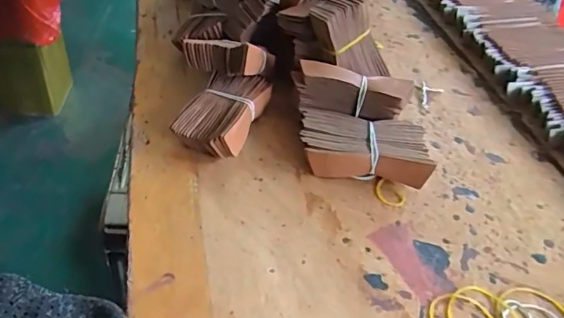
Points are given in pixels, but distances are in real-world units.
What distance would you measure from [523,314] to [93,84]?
5.866ft

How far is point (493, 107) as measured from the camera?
2.052 feet

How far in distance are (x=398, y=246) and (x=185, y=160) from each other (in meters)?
0.227

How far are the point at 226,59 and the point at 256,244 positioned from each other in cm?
21.1

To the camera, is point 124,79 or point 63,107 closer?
point 63,107

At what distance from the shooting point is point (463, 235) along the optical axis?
48.4cm

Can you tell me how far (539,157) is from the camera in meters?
0.576

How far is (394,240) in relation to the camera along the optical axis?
0.471 metres

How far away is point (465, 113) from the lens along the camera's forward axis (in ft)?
2.014

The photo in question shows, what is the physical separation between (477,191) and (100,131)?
1.435 metres

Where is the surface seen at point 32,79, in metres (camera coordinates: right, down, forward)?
(-0.888, -0.279, 1.601)

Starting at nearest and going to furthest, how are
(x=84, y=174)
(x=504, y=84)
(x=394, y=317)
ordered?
(x=394, y=317) < (x=504, y=84) < (x=84, y=174)

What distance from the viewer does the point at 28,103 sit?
5.458 ft

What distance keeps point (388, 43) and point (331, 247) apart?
373 millimetres

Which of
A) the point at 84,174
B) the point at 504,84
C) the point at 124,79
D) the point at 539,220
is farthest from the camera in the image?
the point at 124,79

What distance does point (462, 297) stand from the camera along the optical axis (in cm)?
43.7

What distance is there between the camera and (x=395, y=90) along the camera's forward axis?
0.517 m

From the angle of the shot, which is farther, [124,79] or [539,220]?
[124,79]

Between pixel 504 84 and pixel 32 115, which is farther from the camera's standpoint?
pixel 32 115

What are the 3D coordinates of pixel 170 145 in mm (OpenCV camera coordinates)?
(-123, -14, 517)

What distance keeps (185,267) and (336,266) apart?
13.3cm

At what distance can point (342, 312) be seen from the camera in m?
0.414

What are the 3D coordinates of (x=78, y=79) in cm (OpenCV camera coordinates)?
(-83.9, -32.6, 187.4)
